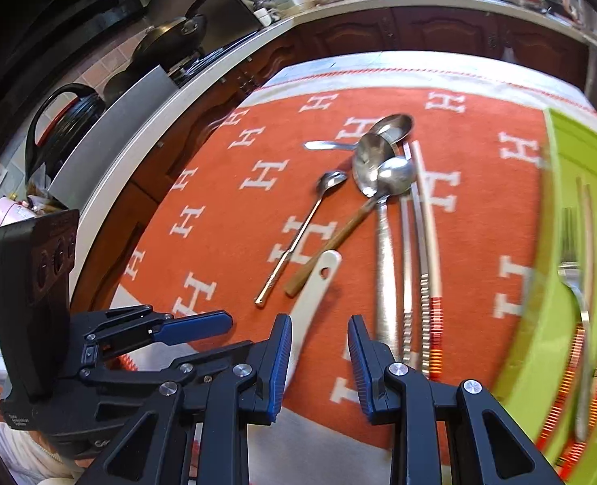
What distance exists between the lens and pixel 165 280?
0.254 metres

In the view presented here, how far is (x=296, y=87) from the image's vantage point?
37.8 centimetres

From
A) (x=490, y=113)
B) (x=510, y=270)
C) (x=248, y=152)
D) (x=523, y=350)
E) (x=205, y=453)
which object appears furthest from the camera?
(x=248, y=152)

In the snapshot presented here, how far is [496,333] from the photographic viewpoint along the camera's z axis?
0.349 ft

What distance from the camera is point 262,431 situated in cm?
13.3

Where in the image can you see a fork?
(574, 276)

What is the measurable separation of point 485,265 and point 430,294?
0.152 ft

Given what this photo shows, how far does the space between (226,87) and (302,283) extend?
0.566 m

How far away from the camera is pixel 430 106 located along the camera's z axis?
22.6 cm

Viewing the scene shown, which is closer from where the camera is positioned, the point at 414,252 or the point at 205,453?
the point at 205,453

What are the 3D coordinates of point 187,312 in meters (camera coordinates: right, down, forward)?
(-0.107, 0.065, 0.214)

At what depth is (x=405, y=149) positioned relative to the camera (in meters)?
0.203

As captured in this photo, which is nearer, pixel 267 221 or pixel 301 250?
pixel 301 250

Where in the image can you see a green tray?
[558,227]

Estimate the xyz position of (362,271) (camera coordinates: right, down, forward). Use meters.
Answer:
(0.044, 0.020, 0.166)

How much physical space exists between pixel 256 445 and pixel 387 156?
0.244 m

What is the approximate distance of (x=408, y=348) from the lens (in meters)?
0.124

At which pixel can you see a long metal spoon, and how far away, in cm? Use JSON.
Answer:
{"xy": [384, 267], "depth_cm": 15.7}

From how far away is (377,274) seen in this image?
6.21 inches

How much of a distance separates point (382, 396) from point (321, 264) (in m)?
0.089
